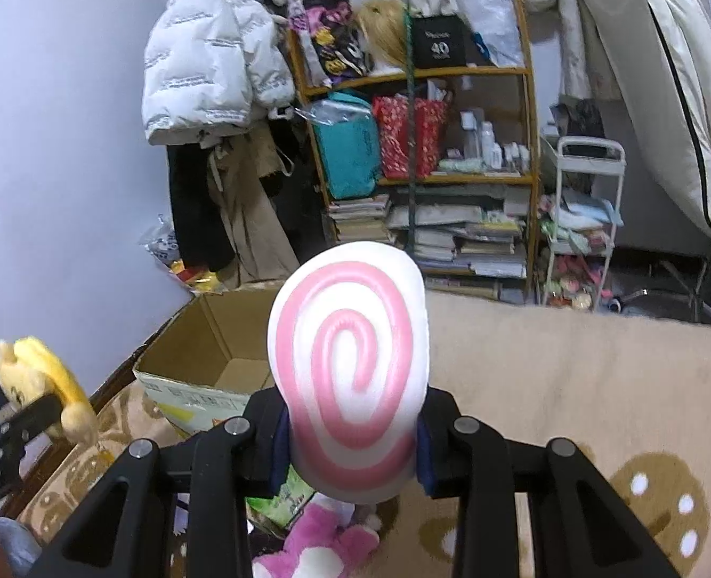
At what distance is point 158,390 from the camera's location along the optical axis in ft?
0.85

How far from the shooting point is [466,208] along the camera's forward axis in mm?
1002

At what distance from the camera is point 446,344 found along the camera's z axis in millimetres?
394

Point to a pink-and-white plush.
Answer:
(310, 571)

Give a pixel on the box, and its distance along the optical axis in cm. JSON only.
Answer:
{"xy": [204, 358], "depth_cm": 36.9}

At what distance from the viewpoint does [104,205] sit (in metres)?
0.88

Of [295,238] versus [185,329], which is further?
[295,238]

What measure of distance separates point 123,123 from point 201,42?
0.54m

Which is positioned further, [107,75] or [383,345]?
[107,75]

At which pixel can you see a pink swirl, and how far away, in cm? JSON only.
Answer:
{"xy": [353, 368], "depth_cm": 8.6}

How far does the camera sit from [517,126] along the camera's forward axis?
93.8 centimetres

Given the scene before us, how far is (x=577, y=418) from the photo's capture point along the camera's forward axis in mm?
260

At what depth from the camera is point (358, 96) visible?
869mm

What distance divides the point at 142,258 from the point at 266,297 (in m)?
1.00

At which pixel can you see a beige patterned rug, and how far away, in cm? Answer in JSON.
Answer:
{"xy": [593, 406], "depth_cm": 26.5}

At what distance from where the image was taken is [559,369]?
1.048 feet

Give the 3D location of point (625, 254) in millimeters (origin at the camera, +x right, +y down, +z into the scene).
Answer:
(1134, -135, 1029)

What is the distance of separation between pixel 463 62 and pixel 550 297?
0.75 meters

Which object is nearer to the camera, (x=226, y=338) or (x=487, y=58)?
(x=226, y=338)

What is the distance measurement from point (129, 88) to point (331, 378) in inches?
53.96

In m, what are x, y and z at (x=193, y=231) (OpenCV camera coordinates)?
(-0.533, -0.185, 0.976)
